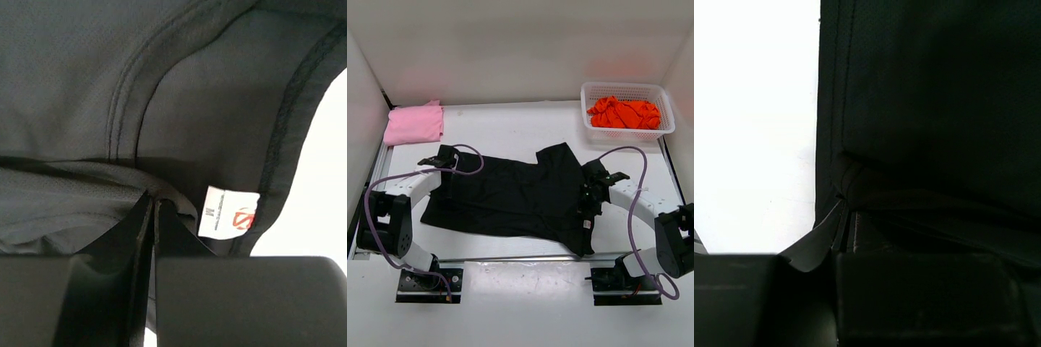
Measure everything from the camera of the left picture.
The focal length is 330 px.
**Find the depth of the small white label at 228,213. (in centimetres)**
16.3 centimetres

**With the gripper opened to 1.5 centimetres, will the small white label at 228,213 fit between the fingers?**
No

